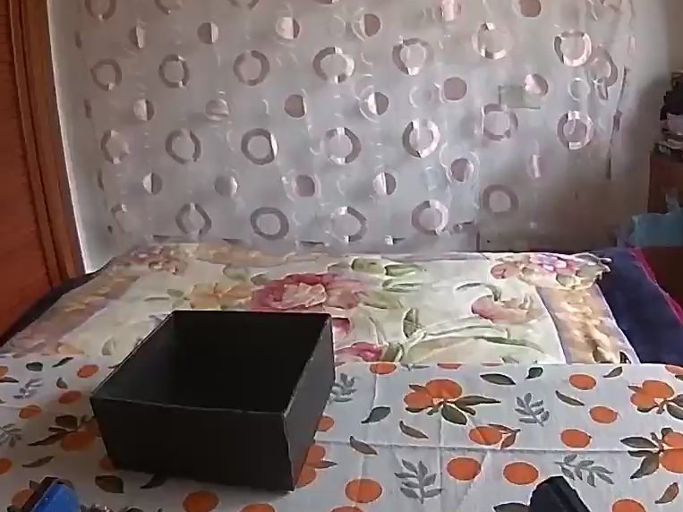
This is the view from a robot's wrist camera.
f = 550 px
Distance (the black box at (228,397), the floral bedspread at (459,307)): 85.0 cm
